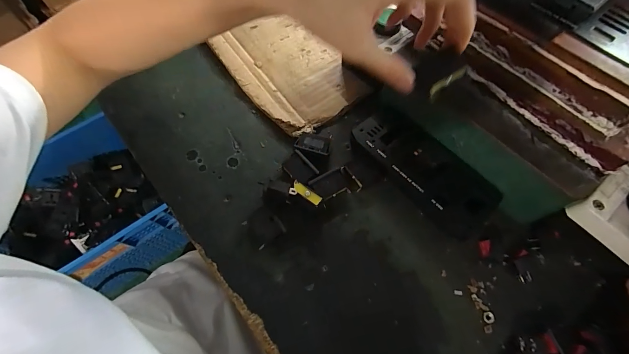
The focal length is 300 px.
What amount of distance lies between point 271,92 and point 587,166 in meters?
0.297

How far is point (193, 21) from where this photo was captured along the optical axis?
226 millimetres

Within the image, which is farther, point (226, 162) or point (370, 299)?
point (226, 162)

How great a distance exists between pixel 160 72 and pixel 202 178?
0.504ft

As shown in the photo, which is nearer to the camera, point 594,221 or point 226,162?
point 594,221

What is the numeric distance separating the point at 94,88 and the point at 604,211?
1.424 ft

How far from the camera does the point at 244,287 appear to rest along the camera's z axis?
0.259 m

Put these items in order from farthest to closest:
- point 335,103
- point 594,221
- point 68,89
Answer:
point 335,103 → point 68,89 → point 594,221

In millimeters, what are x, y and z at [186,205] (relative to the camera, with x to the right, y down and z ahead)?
(-122, 27, 284)

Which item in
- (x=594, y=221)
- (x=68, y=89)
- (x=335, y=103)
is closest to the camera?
(x=594, y=221)

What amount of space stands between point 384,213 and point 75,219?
0.908 metres

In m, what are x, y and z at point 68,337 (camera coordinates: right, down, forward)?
(-0.152, 0.099, 0.184)

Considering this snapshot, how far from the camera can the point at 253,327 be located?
0.246 meters

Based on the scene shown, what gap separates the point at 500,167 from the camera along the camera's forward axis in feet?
0.843

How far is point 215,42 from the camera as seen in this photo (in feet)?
1.192

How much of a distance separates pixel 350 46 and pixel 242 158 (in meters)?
0.165

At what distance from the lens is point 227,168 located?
1.011 feet

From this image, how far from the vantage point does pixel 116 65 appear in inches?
10.26

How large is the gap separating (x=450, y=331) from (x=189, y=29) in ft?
1.046

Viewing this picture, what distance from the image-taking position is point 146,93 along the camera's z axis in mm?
339

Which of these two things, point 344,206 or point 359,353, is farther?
point 344,206

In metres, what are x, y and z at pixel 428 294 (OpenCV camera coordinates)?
(0.097, 0.100, 0.254)

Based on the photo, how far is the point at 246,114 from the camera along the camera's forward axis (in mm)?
338
